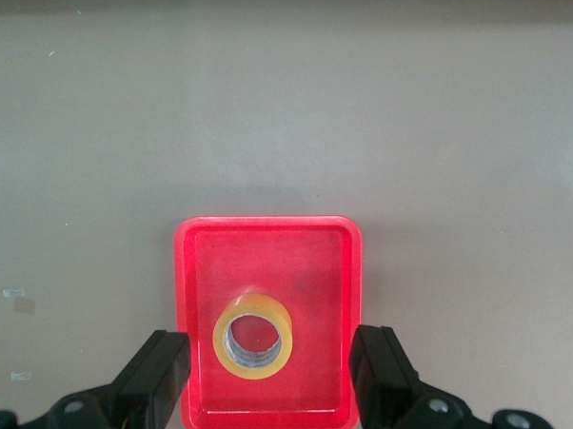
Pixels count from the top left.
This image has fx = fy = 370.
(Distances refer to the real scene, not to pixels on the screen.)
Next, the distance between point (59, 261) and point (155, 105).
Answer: The distance is about 27.6 cm.
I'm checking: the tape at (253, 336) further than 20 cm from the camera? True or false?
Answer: True.
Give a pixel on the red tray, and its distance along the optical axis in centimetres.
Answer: (265, 242), 54.8 cm
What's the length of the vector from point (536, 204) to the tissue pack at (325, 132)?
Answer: I can't see the tissue pack here.
